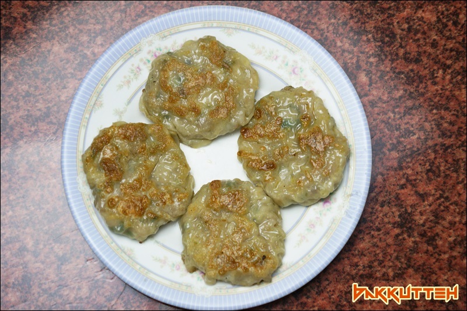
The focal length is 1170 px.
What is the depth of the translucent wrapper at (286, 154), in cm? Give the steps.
Opposite edges: (288, 86), (288, 206)
Physical size ≈ 9.5 cm
Size in pixels = 206 − 86 = 120 px
Distance = focal length × physical size ÷ size in pixels = 1170 × 9.5 ÷ 120 = 92.6 cm
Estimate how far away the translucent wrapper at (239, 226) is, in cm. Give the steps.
Opposite edges: (234, 178), (234, 285)
Physical size ≈ 8.3 cm
Size in pixels = 285 − 178 = 107 px
Distance = focal length × physical size ÷ size in pixels = 1170 × 8.3 ÷ 107 = 90.8 cm
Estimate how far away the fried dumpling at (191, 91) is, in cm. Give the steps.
Opposite edges: (142, 91), (257, 90)
Physical size ≈ 9.2 cm
Size in pixels = √((257 − 142)² + (91 − 90)²) = 115 px
Distance = focal length × physical size ÷ size in pixels = 1170 × 9.2 ÷ 115 = 93.6 cm
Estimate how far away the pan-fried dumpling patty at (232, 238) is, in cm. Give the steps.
Opposite edges: (235, 178), (235, 285)
Physical size ≈ 8.4 cm
Size in pixels = 285 − 178 = 107 px
Distance = focal length × physical size ÷ size in pixels = 1170 × 8.4 ÷ 107 = 91.9 cm
